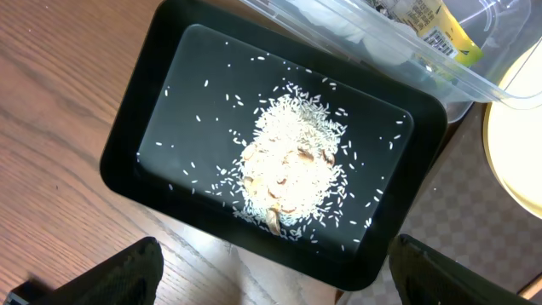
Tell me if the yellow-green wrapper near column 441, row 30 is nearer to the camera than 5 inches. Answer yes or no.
No
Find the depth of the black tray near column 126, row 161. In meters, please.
Maybe 0.278 meters.
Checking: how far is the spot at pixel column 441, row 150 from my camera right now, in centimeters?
The depth is 27.3 centimeters.
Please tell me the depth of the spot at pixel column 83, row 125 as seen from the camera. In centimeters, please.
29.3 centimeters from the camera.
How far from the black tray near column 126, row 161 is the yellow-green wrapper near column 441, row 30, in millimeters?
approx 318 millimeters
